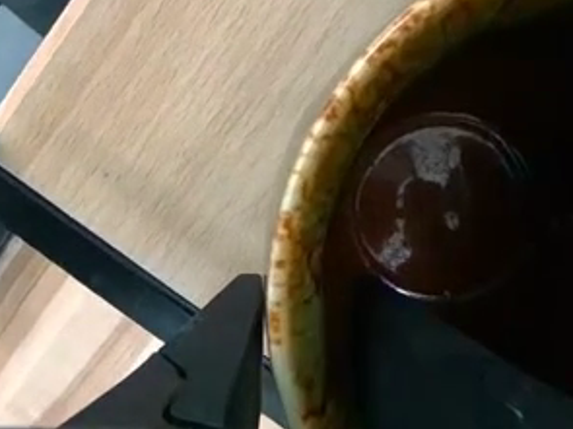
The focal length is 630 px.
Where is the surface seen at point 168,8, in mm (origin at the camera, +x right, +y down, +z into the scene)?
(-34, -60, 179)

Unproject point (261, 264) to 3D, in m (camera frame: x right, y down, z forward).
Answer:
(-0.008, 0.015, 0.191)

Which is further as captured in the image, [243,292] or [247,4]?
[247,4]

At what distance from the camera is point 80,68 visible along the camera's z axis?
0.181 metres

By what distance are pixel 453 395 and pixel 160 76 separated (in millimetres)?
140

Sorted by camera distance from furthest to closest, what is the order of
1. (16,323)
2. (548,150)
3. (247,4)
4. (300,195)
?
(16,323) → (247,4) → (548,150) → (300,195)

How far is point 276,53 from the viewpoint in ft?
0.598

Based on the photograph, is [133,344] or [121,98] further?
[133,344]

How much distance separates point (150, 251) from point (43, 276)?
17.7 centimetres

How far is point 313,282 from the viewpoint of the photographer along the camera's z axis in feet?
0.283

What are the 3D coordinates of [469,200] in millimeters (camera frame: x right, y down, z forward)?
(46, -4, 163)

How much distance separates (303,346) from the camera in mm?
85

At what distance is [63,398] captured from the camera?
349 millimetres

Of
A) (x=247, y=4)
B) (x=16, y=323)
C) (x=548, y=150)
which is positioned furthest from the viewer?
(x=16, y=323)

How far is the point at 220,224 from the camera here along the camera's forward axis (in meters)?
0.189

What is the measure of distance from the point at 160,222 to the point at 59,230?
32 mm

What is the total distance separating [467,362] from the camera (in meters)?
0.074

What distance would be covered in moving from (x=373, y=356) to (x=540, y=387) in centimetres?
2.4

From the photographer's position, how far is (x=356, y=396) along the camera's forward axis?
9.8cm

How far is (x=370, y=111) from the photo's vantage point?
0.277 ft

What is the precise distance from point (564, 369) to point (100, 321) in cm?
25.8

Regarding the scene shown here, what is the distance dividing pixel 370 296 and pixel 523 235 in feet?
0.281
